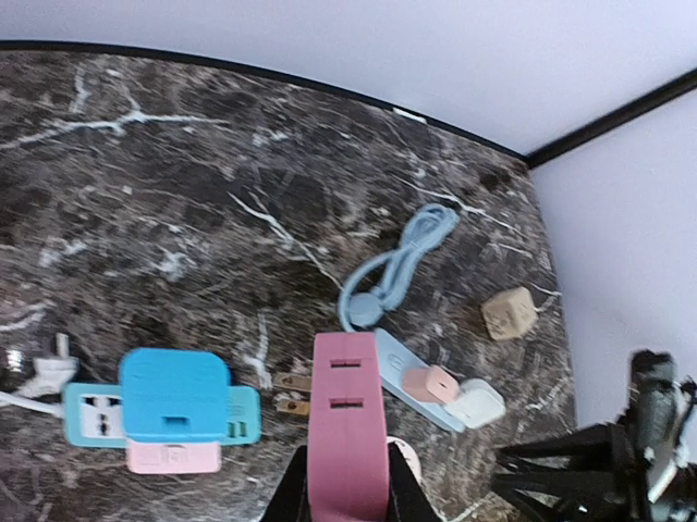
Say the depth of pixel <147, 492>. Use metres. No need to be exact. about 0.24 metres
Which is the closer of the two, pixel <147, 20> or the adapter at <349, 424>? the adapter at <349, 424>
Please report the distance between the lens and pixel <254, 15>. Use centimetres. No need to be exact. about 35 centimetres
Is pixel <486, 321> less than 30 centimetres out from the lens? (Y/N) N
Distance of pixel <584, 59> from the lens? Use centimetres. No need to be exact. about 46 centimetres
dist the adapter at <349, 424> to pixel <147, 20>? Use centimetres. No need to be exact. about 45 centimetres
